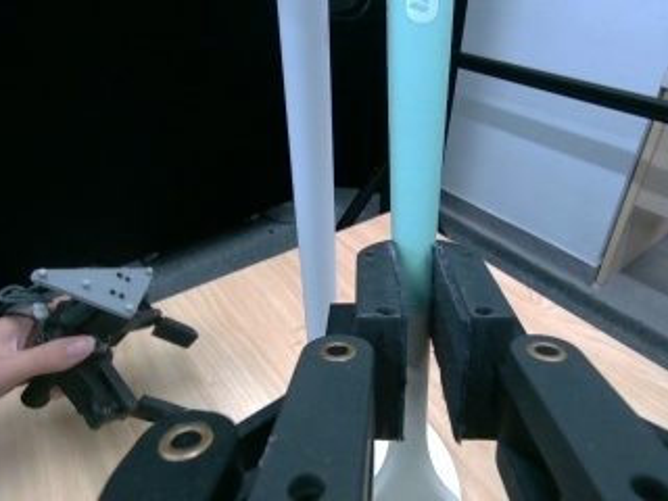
Input: I need to know if the point at column 257, row 55 is closer than 70 cm to the camera. Return a boolean.
Output: False
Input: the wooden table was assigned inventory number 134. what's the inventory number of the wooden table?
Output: number 134
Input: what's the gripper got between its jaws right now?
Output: it's holding an upright pole that's teal higher up and whitish lower down.
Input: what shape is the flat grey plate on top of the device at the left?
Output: roughly triangular
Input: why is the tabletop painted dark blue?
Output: it isn't, it's light wood
Input: What distance separates the handle located at column 418, row 134 from the camera? A rough figure will do.
Output: Approx. 8 cm.
Input: The point at column 142, row 245 is further than the point at column 652, row 383 by how much? A rough figure will do.
Output: Approx. 116 cm.
Input: Would the point at column 449, row 374 be farther from the viewpoint than the point at column 44, row 88? Return a boolean.
Output: False
